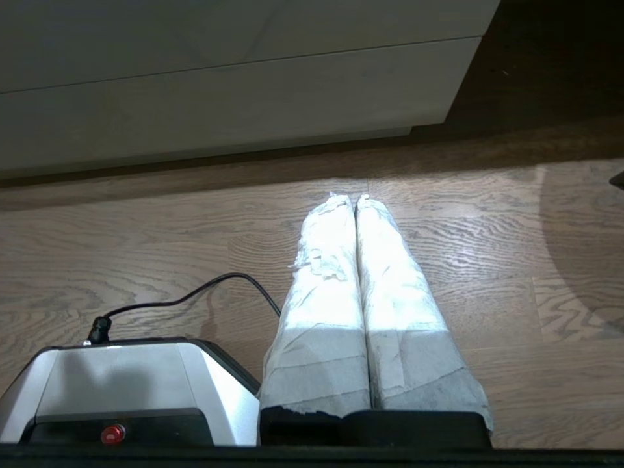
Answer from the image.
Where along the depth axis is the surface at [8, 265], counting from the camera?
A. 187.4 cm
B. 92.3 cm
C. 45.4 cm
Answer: B. 92.3 cm
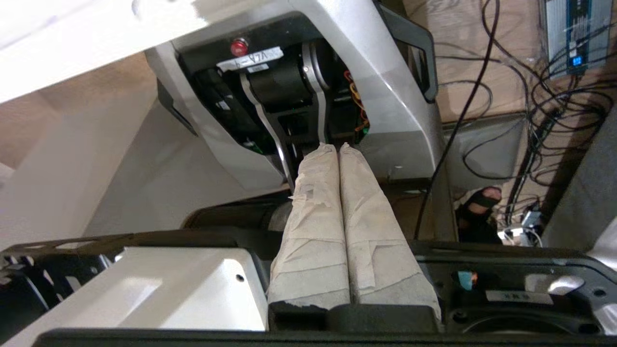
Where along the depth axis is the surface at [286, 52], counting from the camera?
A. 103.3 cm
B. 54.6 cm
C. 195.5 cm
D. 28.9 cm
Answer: B. 54.6 cm
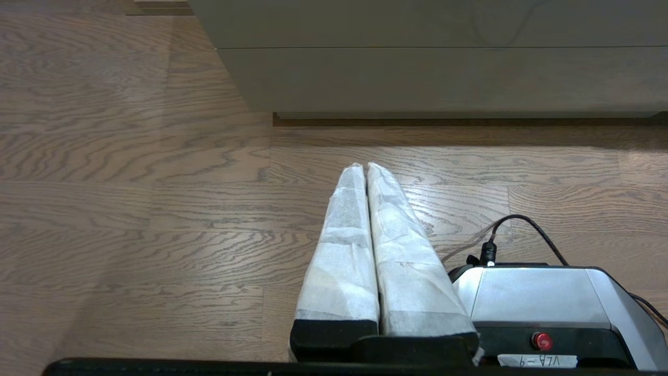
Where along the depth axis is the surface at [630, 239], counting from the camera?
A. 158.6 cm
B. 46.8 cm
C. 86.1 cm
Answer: C. 86.1 cm
